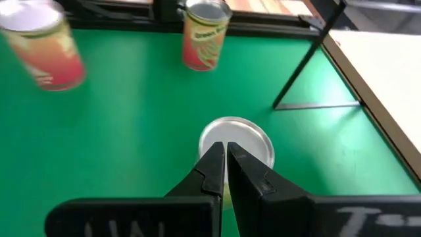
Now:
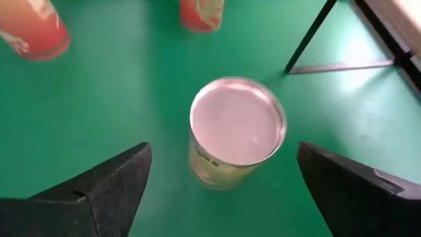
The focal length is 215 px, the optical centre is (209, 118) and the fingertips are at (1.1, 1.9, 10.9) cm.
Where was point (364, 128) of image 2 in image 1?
[339, 158]
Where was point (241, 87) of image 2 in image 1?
[240, 124]
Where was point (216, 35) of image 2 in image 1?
[212, 74]
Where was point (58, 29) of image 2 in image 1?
[78, 67]
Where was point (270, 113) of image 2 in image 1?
[262, 145]
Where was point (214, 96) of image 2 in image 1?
[219, 129]
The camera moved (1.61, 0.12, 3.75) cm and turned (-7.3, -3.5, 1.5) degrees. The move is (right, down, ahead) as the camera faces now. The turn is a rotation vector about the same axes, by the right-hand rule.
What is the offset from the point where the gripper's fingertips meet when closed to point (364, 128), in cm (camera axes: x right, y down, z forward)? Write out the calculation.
In image 1: (339, 158)
Lens distortion: small
With the camera's turn undone = (339, 158) rotated by (7.3, 3.5, -1.5) degrees = (356, 128)
Disparity in x = 356 - 364 = -8 px, too small to triangulate
Estimated depth ≈ 25.9 cm
Right of the camera ≈ 19.0 cm
Down from the camera ≈ 1.3 cm
From the fingertips = (right, down, depth) - fingertips = (19.0, 1.3, 25.9) - (1.1, 1.9, 10.9) = (17.9, -0.6, 15.0) cm
Between the fingers? no
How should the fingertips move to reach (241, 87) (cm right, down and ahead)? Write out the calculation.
In image 1: (240, 124)
Lens distortion: small
With the camera's turn undone = (240, 124) rotated by (7.3, 3.5, -1.5) degrees = (254, 95)
Disparity in x = 254 - 241 = 13 px
Pixels from centre = 254 - 209 = 45 px
Depth = (focal length × move right - pixels from centre × move ahead) / disparity = (215 × 1.61 - 45 × 3.75) / 13 = (346.15 - 168.75) / 13 = 177.4 / 13 = 13.6 cm
Right of the camera = (x - centre x) × depth / focal length = (241 - 209) × 13.6 / 215 = 2.0 cm
Down from the camera = (y - centre y) × depth / focal length = (87 - 118) × 13.6 / 215 = -2.0 cm
From the fingertips = (right, down, depth) - fingertips = (2.0, -2.0, 13.6) - (1.1, 1.9, 10.9) = (0.9, -3.9, 2.7) cm
Between the fingers? no
